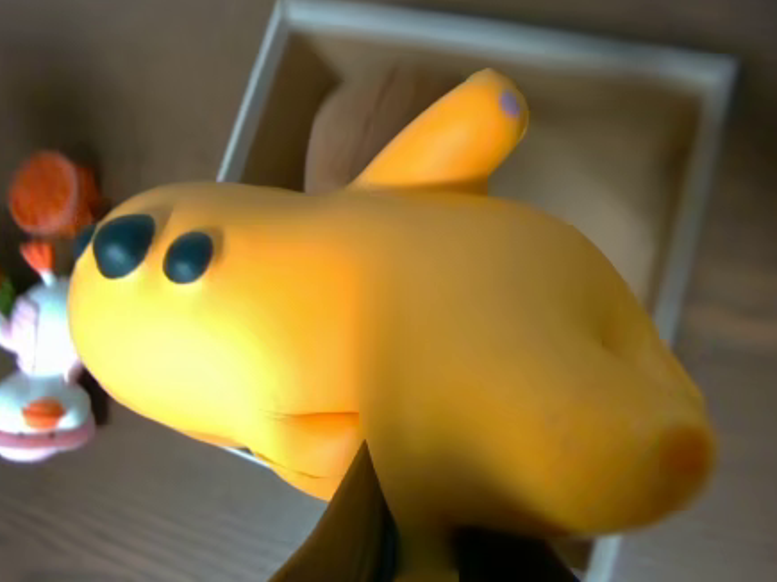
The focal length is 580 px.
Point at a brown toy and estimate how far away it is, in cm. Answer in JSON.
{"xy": [381, 100], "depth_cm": 25.5}
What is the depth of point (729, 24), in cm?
30.3
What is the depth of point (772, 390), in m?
0.271
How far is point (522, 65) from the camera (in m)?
0.238
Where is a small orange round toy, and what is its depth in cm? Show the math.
Pixel: (56, 197)
Endpoints: (9, 192), (97, 192)
Size in the image = 97 - 9 = 88 px
Actual size ≈ 5.6 cm
Depth = focal length · actual size / size in the image = 580 · 5.6 / 88 = 36.9 cm
